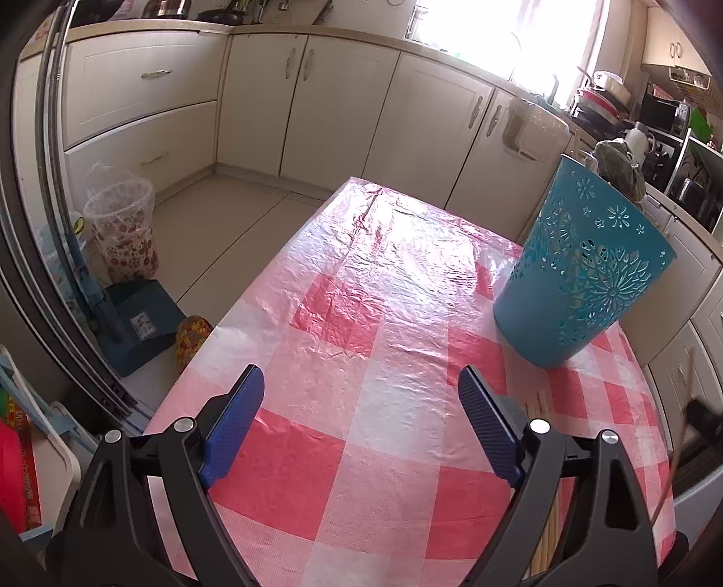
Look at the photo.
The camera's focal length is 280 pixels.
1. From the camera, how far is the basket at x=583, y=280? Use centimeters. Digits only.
14.8
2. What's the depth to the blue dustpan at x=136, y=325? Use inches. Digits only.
20.9
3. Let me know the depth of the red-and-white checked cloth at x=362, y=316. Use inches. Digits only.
7.6
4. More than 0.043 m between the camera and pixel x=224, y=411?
Yes
